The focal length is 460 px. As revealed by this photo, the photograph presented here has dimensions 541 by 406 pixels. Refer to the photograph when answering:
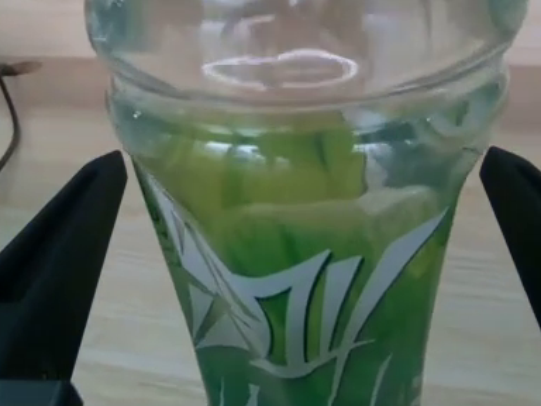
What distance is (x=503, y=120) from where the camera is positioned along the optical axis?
0.361 metres

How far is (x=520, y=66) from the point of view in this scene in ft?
1.416

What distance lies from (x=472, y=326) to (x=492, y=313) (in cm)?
1.3

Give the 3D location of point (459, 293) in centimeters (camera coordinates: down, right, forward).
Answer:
(4.6, 9.6, 23.2)

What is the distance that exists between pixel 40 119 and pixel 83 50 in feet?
0.530

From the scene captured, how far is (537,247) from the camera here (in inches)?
3.84

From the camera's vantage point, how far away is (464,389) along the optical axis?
0.637ft

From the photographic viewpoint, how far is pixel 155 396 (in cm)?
20.1

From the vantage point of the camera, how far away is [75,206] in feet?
0.323

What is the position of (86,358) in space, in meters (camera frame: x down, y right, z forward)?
(0.073, -0.086, 0.219)

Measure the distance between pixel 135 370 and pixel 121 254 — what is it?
0.080 metres

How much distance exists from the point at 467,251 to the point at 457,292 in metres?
0.031

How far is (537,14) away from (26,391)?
48.6cm

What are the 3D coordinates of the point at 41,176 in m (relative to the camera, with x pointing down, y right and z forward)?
(-0.020, -0.173, 0.346)

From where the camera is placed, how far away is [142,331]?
228 mm

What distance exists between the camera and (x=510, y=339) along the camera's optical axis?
0.691 ft

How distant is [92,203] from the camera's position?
10.0cm

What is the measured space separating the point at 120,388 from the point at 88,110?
0.993 feet
